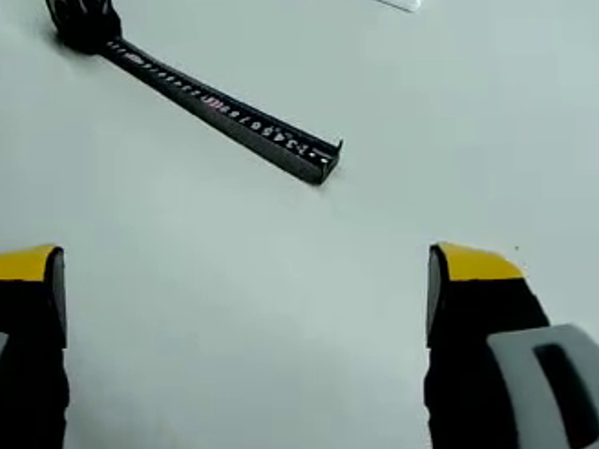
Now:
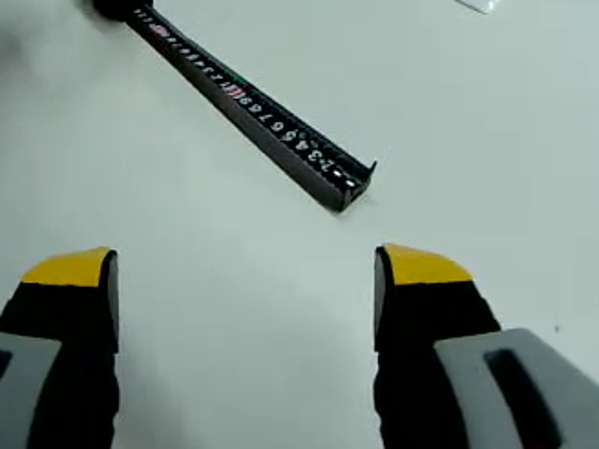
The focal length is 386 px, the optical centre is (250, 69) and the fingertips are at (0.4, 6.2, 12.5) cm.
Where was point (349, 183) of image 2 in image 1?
[323, 160]
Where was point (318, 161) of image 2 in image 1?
[295, 147]
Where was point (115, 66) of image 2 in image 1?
[93, 95]
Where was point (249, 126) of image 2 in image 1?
[231, 129]
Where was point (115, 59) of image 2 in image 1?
[93, 88]
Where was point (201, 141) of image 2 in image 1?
[181, 147]
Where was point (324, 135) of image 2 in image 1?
[295, 127]
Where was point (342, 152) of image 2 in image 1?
[313, 137]
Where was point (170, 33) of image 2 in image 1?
[144, 60]
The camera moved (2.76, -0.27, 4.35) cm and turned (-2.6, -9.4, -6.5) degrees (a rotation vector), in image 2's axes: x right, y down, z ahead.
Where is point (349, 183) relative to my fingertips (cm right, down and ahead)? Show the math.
Match in image 1: (323, 160)
Lens distortion: too large to triangulate
Depth: about 18.7 cm
Right of the camera: about 5.0 cm
Down from the camera: about 5.9 cm
From the fingertips = (right, down, depth) - fingertips = (5.0, 5.9, 18.7) - (0.4, 6.2, 12.5) = (4.6, -0.3, 6.2) cm
Between the fingers? no
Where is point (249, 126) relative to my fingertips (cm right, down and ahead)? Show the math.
Match in image 1: (231, 129)
Lens distortion: small
Corrected for the turn = (231, 129) rotated by (2.6, 9.4, 6.5) degrees = (289, 112)
Disparity in x = 289 - 249 = 40 px
Pixels from centre = 289 - 250 = 39 px
Depth = (focal length * move right - pixels from centre * move ahead) / disparity = (386 * 2.76 - 39 * 4.35) / 40 = (1065.36 - 169.65) / 40 = 895.71 / 40 = 22.4 cm
Right of the camera = (x - centre x) * depth / focal length = (249 - 250) * 22.4 / 386 = -0.1 cm
Down from the camera = (y - centre y) * depth / focal length = (126 - 69) * 22.4 / 386 = 3.3 cm
From the fingertips = (right, down, depth) - fingertips = (-0.1, 3.3, 22.4) - (0.4, 6.2, 12.5) = (-0.5, -2.9, 9.9) cm
Between the fingers? no
